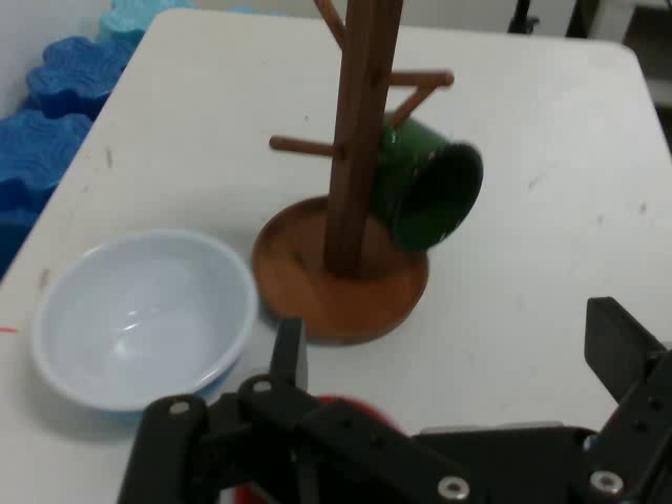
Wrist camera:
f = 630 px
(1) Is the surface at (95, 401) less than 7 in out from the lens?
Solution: No.
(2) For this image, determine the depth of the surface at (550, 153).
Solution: 26 in.
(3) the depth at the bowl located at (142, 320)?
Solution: 18 in.
